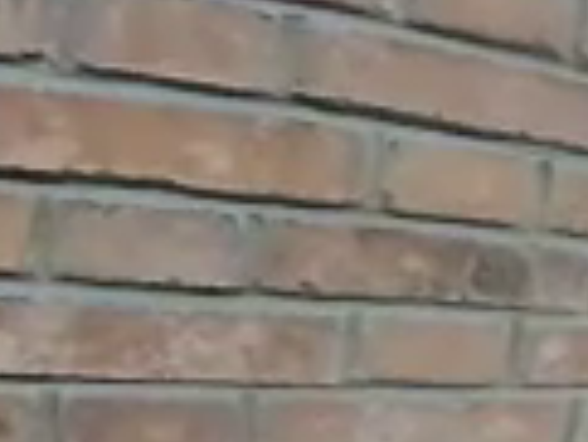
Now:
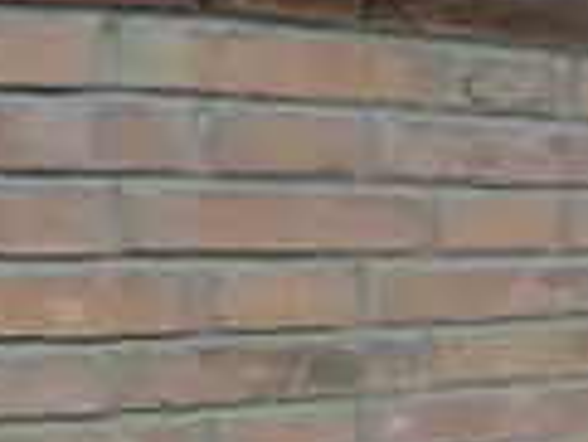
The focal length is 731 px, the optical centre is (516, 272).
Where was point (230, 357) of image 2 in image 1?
[391, 242]
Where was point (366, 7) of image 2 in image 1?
out of view
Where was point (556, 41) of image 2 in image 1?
out of view
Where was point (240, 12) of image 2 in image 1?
out of view
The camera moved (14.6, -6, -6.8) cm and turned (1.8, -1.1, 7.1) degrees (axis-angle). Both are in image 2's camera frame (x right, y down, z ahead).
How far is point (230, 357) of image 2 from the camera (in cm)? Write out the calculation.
Same point in image 1: (391, 242)
Lens distortion: too large to triangulate
Estimated depth ~ 53.9 cm
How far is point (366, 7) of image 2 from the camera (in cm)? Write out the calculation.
Same point in image 1: out of view, so can't triangulate
Estimated depth ~ 53.4 cm
